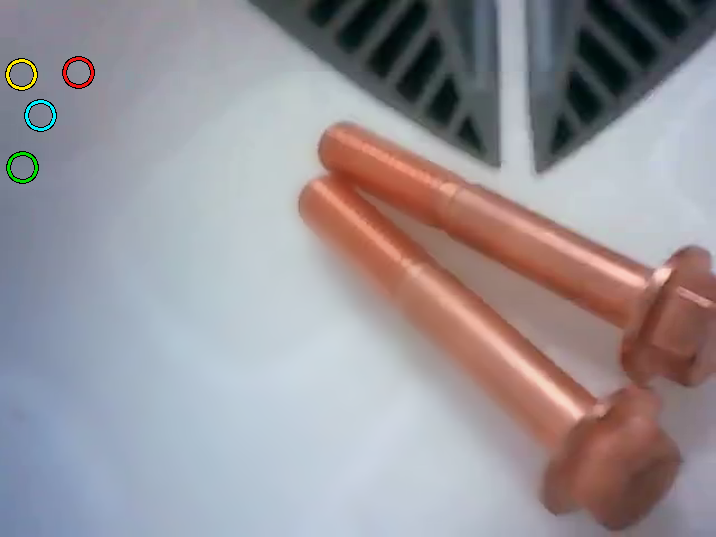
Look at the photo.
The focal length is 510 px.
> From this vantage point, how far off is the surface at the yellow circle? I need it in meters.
Approx. 0.146 meters
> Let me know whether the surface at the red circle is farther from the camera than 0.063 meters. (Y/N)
Y
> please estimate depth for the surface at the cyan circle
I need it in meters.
Approx. 0.151 meters
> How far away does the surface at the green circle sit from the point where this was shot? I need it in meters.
Approx. 0.157 meters
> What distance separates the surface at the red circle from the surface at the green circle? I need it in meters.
Approx. 0.036 meters
